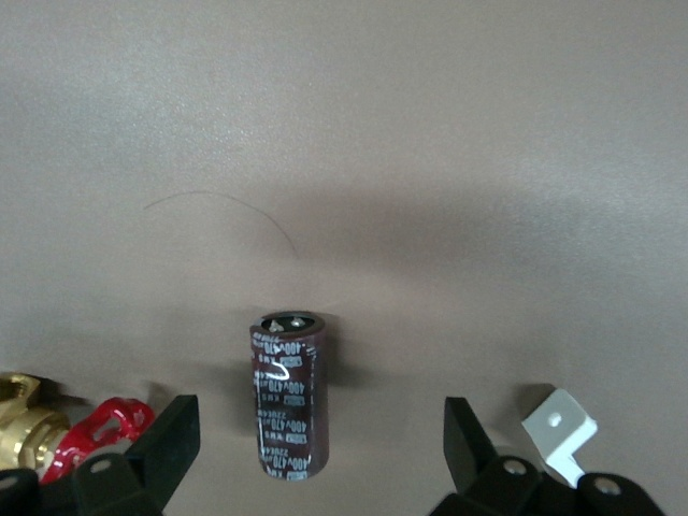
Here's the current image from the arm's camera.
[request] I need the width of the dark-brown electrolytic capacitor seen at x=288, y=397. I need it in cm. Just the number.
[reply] 2.8
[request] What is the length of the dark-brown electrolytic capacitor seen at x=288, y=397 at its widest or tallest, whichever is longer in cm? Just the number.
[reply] 6.7
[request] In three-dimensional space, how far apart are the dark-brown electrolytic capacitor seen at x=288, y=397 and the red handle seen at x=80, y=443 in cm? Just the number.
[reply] 7.4
